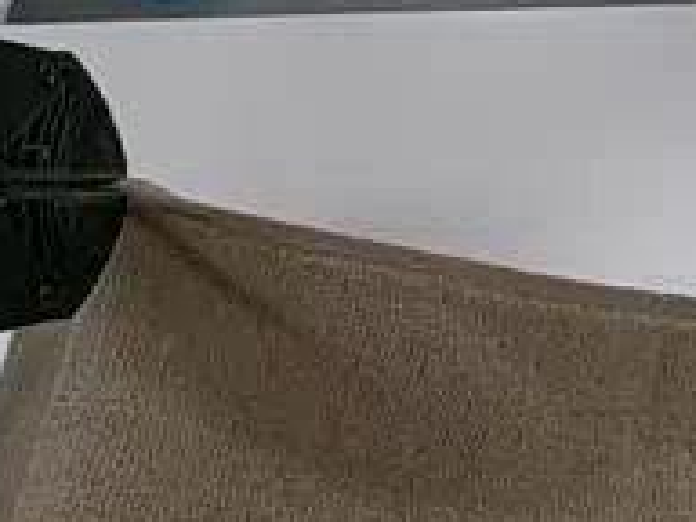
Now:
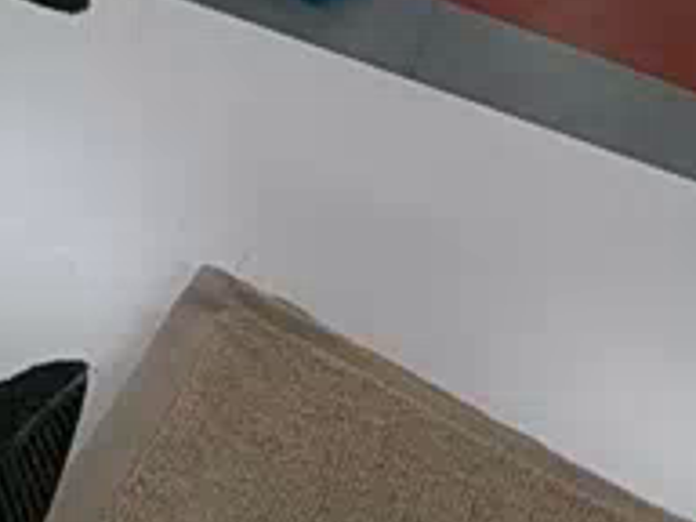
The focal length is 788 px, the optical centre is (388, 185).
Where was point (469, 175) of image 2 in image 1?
[348, 75]
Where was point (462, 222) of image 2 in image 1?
[354, 115]
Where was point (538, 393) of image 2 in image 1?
[462, 222]
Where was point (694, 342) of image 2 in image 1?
[580, 135]
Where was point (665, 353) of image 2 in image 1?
[558, 153]
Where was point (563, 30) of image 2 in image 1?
out of view
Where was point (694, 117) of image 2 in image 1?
out of view
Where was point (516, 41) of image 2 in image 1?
out of view
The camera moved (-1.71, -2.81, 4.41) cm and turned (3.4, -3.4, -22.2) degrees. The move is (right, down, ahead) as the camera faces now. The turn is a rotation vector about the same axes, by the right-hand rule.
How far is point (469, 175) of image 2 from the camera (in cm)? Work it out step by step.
Same point in image 1: (348, 75)
Lens distortion: small
Without the rotation = (348, 75) rotated by (-3.4, 3.4, 22.2) degrees = (429, 123)
Disparity in y = 123 - 175 = -52 px
Pixels from centre = 123 - 185 = -62 px
Depth = (focal length * move down - pixels from centre * move ahead) / disparity = (788 * (-2.81) - (-62) * 4.41) / (-52) = (-2214.28 - (-273.42)) / (-52) = -1940.86 / (-52) = 37.3 cm
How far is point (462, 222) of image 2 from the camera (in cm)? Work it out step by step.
Same point in image 1: (354, 115)
Lens distortion: small
Without the rotation = (354, 115) rotated by (-3.4, 3.4, 22.2) degrees = (420, 162)
Disparity in y = 162 - 222 = -60 px
Pixels from centre = 162 - 185 = -23 px
Depth = (focal length * move down - pixels from centre * move ahead) / disparity = (788 * (-2.81) - (-23) * 4.41) / (-60) = (-2214.28 - (-101.43)) / (-60) = -2112.85 / (-60) = 35.2 cm
